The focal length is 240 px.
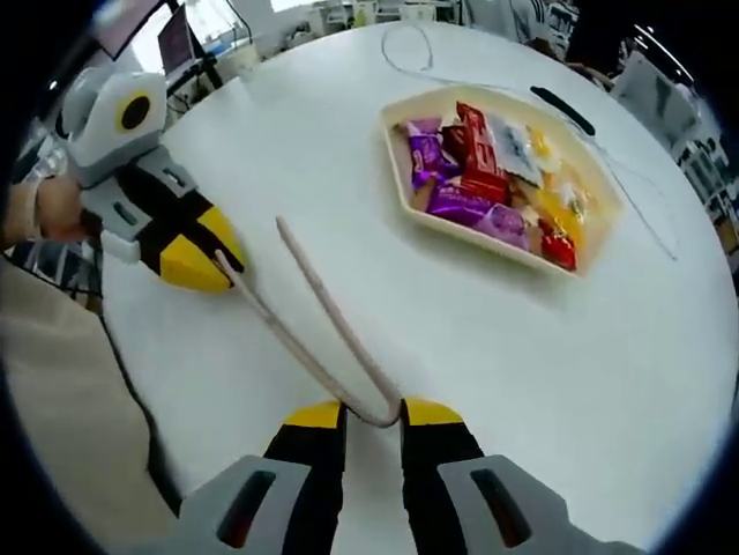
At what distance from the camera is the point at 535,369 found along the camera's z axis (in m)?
0.12

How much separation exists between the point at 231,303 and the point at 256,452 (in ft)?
0.36

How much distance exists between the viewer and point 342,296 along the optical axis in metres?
0.15

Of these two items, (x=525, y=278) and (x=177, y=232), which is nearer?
(x=177, y=232)

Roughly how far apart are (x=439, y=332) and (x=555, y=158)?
0.20m

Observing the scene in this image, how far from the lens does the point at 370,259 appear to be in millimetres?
159

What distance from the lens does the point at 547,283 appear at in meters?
0.14

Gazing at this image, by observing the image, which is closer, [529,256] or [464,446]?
[464,446]

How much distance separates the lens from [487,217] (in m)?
0.13

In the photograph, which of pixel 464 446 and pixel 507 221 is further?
pixel 507 221

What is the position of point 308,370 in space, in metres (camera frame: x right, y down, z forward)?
(-0.039, 0.051, 0.139)

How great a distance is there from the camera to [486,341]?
13.3 centimetres

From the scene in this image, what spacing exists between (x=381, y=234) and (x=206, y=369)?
166mm

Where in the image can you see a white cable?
(642,215)

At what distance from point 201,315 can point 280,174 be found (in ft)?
0.47

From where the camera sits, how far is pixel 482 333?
13.5 cm

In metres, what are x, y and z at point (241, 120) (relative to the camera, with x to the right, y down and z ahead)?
(-0.192, -0.242, 0.258)

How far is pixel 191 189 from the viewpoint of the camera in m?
0.13
